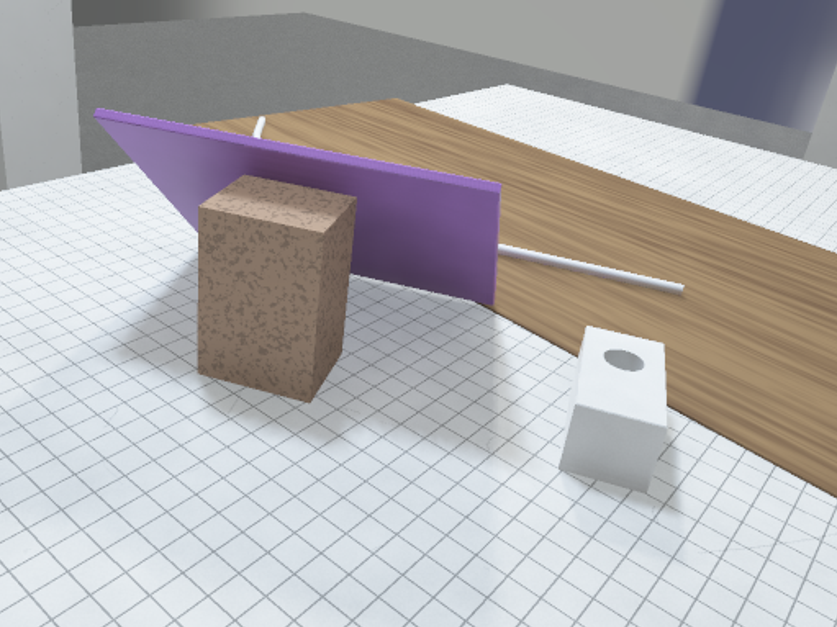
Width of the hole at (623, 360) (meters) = 0.017
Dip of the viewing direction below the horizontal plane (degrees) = 29
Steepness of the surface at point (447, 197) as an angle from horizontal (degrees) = 44
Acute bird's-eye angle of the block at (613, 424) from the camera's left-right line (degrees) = 75
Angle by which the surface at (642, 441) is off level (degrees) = 90
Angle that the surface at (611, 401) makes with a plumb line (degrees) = 90
